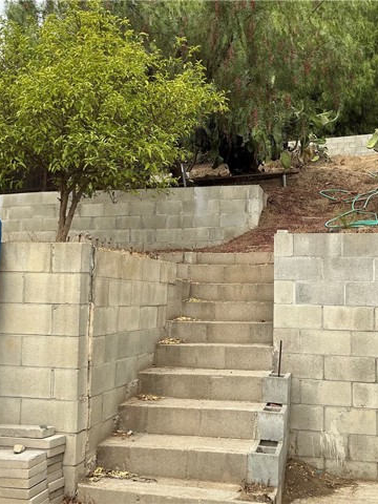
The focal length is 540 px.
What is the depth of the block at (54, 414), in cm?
359.3
